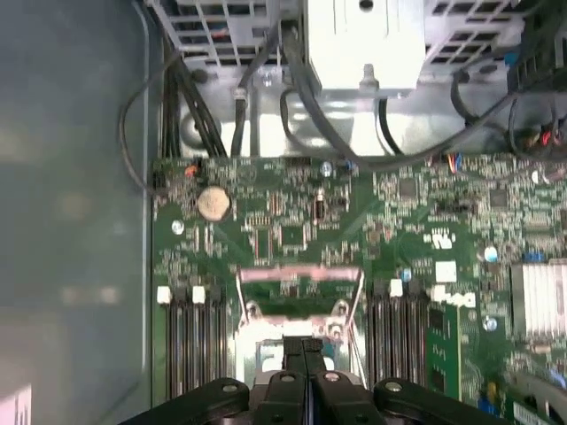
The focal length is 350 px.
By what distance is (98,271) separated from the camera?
0.162 metres

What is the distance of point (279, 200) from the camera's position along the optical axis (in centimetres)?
22.2

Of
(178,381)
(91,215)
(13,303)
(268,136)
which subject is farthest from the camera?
(268,136)

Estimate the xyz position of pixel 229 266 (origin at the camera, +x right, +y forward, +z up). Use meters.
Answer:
(-0.032, 0.220, -0.032)

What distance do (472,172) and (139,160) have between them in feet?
0.680

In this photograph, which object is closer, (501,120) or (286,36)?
(286,36)

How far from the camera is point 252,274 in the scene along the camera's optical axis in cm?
21.6

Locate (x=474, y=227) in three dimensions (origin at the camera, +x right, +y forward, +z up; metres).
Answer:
(0.122, 0.221, -0.007)

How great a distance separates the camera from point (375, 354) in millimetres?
214

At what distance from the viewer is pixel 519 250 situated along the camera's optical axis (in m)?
0.220

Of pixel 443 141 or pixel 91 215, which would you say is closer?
pixel 91 215

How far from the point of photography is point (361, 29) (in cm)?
14.4

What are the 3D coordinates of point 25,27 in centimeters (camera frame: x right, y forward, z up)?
(-8.3, 11.3, 6.1)

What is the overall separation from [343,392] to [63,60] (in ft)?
0.508

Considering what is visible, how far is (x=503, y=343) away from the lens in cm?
21.7

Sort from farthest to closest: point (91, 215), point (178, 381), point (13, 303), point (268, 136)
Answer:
point (268, 136)
point (178, 381)
point (91, 215)
point (13, 303)

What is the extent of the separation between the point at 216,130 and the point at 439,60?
0.505 feet

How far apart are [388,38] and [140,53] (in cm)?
14.9

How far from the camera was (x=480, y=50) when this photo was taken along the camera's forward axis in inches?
8.49

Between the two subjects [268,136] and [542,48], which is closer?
[542,48]

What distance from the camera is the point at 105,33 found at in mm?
170

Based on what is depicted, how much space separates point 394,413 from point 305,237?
0.418 ft

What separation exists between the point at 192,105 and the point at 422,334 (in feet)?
0.675
